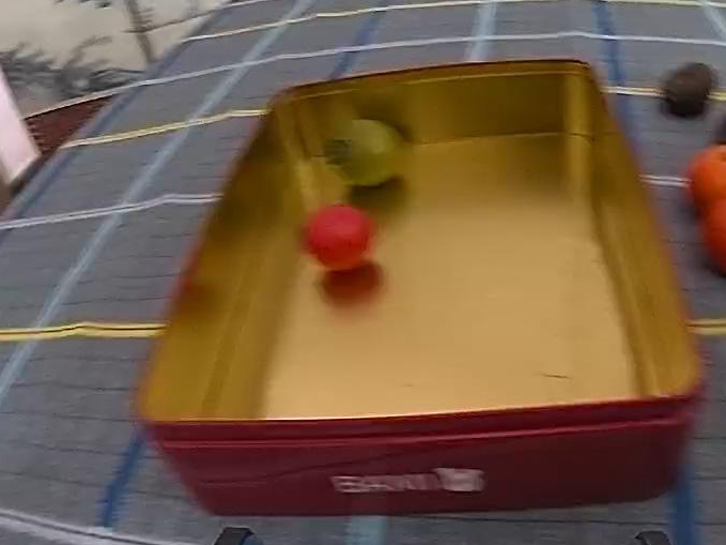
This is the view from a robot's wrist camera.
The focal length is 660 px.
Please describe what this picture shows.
A slightly blurred view shows an open, rectangular red tin with a gold interior holding a green round item and a red round item, with orange and dark round items to its right on a striped grey cloth.
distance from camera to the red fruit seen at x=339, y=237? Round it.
28 cm
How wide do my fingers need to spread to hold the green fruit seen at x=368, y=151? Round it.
4 cm
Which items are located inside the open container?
A green and a red round item
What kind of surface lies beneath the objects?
A grey cloth with coloured stripes
